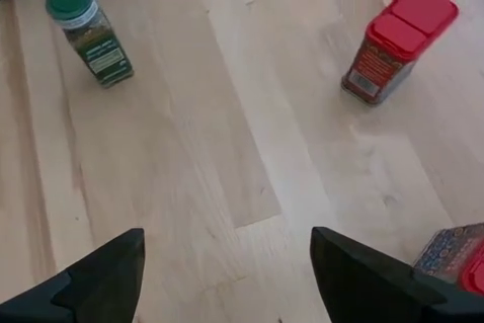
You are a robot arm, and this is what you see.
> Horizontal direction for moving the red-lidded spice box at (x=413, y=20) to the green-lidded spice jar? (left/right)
Left
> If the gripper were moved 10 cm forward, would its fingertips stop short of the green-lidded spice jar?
Yes
